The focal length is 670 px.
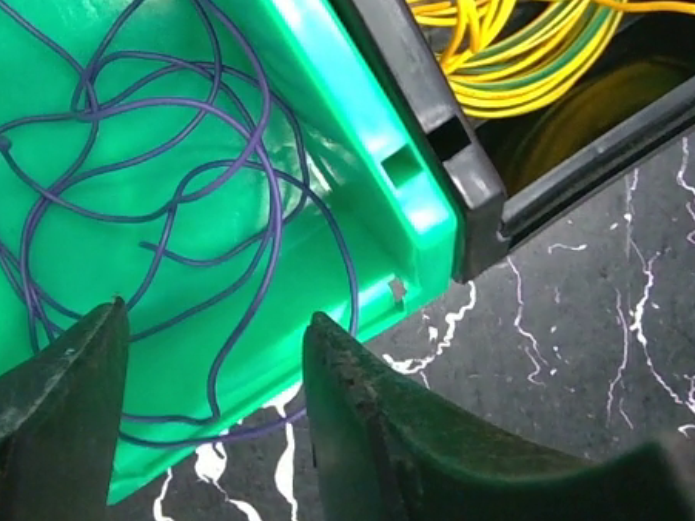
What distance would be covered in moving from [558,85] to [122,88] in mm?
122

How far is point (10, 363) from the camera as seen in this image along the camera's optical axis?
6.56 inches

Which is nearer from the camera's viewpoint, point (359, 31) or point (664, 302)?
point (359, 31)

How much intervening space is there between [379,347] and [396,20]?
13.5 centimetres

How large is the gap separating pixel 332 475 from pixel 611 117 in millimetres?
121

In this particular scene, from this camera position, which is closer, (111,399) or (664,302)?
(111,399)

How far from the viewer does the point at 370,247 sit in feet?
0.605

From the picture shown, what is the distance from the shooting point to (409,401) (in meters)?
0.095

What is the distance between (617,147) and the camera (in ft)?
0.594

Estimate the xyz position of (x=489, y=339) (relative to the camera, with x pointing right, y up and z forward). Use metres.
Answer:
(0.047, -0.027, 0.244)

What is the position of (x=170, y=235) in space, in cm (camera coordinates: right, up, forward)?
(-5.5, 0.8, 20.0)

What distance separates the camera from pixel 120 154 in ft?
0.619

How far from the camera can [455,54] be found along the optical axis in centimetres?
18.4

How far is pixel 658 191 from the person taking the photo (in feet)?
0.790

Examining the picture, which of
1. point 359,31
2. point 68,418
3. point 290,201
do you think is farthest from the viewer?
point 290,201

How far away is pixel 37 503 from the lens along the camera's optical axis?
0.249 ft

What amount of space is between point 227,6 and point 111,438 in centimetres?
10.7

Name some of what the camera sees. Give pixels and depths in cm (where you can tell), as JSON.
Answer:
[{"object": "loose purple cable", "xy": [117, 124]}, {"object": "green bin", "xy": [304, 60], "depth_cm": 12.0}, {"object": "black bin", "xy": [382, 31], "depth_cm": 12.1}]
